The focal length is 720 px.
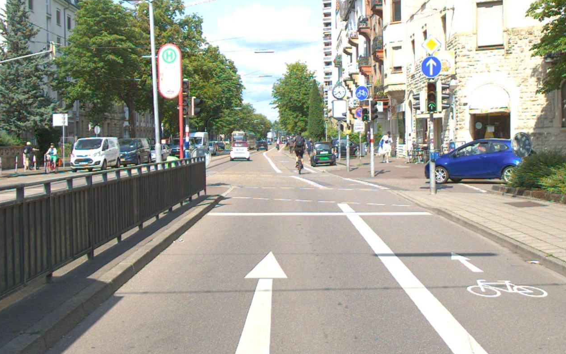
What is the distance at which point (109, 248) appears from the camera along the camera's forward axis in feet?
30.2

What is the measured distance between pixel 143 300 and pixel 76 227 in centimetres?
150

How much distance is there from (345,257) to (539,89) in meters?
21.7

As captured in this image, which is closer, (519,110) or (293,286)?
(293,286)

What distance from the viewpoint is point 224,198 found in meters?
18.9

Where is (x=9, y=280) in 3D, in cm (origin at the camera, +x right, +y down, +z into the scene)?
(-221, 80, 597)

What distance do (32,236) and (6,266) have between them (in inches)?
26.7

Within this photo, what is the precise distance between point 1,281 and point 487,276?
5127mm

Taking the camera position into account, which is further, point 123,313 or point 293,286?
point 293,286

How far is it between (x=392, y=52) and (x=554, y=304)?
137 feet

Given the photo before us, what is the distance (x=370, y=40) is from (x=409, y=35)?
22.9 metres

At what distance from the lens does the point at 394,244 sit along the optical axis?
10.8m

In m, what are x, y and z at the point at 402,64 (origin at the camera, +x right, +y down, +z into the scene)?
(7.81, -7.02, 46.87)

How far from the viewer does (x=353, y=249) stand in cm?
1028

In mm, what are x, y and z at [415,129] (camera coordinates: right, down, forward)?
(8107, -2774, 43892)

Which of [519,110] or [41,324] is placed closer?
[41,324]

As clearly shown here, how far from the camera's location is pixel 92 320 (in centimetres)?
622

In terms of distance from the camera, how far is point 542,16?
25961mm

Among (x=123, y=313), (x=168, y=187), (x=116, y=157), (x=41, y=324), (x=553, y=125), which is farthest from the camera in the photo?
(x=116, y=157)

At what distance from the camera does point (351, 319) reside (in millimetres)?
6162

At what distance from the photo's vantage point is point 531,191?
56.9 feet

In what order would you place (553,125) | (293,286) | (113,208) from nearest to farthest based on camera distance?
(293,286)
(113,208)
(553,125)

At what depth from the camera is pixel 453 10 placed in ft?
110
